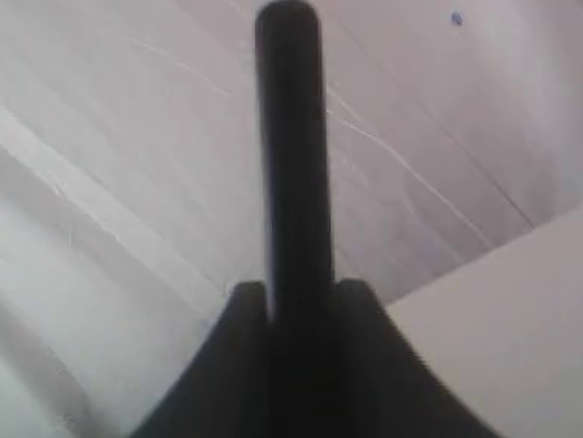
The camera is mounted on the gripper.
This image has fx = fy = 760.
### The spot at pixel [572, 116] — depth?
0.610 m

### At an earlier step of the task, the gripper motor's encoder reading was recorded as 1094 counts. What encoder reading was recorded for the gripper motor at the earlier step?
The recorded encoder reading was 1094 counts.

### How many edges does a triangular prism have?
Nine edges

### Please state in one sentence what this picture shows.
The picture shows a blurred, dark rod with a rounded tip in front of a pale, creased background.

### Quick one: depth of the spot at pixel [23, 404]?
1.291 m

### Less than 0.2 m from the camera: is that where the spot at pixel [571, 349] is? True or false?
false

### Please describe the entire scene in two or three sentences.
A dark, rounded rod stands upright in the middle of the view, rising from a dark, blurred shape at the bottom edge. Behind it is a pale, greyish-pink surface with creases and diagonal lines, and a plain whitish area occupies the lower right. A small blue mark is visible near the top right.

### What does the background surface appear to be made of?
Possibly thin plastic sheeting

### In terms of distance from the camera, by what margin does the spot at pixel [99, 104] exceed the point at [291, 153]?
0.708 m

